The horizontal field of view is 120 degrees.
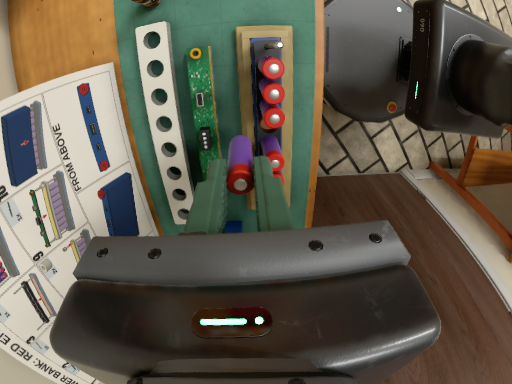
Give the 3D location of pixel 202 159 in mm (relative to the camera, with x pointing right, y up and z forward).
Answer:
(-63, 38, 279)

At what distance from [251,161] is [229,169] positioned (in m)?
0.02

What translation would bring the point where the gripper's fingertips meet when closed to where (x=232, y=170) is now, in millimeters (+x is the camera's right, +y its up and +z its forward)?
(-4, -1, -15)

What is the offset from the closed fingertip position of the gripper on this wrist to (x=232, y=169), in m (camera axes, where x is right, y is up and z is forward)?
(-0.004, -0.001, -0.014)

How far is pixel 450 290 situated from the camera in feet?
1.98

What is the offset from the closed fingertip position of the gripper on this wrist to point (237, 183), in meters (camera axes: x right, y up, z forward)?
(-0.001, -0.009, -0.015)

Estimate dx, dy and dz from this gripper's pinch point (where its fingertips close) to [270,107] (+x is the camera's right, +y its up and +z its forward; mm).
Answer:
(23, 57, 35)

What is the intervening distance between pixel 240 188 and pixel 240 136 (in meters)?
0.06

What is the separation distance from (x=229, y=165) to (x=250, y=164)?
0.01m

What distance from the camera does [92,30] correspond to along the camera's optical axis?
20.1 centimetres

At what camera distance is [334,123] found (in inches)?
44.16

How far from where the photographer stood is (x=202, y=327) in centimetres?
4.9

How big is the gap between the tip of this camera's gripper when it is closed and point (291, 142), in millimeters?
143

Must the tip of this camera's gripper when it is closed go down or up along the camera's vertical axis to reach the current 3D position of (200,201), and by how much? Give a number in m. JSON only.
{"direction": "down", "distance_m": 0.019}

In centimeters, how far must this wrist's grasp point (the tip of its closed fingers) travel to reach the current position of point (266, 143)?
9.0

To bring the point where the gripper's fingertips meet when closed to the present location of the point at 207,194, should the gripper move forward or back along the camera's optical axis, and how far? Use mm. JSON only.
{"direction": "back", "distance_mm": 42}

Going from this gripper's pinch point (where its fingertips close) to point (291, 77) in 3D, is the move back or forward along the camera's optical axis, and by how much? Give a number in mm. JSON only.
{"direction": "forward", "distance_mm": 82}

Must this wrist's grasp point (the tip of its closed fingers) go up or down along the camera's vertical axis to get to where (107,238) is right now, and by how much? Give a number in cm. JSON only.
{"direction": "down", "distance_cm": 3.1}

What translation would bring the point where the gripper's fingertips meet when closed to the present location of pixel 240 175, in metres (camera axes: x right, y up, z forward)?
(0.001, -0.004, -0.016)

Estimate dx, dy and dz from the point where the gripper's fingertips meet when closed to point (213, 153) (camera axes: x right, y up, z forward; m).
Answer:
(-0.039, 0.030, 0.113)
